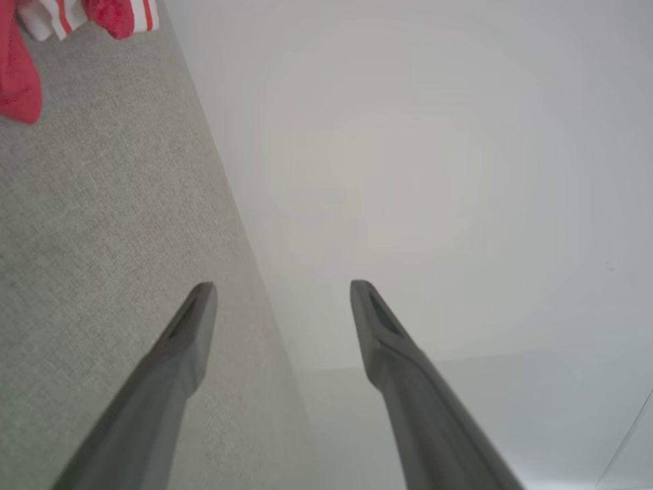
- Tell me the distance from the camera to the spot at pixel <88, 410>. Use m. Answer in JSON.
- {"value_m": 0.138}
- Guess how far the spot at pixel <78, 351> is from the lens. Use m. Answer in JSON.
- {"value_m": 0.138}
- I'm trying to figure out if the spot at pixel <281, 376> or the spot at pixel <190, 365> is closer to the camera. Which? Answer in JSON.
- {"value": "spot at pixel <190, 365>"}
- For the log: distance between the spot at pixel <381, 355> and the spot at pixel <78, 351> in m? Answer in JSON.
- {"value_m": 0.142}
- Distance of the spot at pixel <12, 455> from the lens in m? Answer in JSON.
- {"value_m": 0.104}
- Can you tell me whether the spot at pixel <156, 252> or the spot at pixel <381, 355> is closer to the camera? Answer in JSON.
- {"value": "spot at pixel <381, 355>"}
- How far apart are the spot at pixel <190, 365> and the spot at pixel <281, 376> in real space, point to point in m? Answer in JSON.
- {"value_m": 0.404}
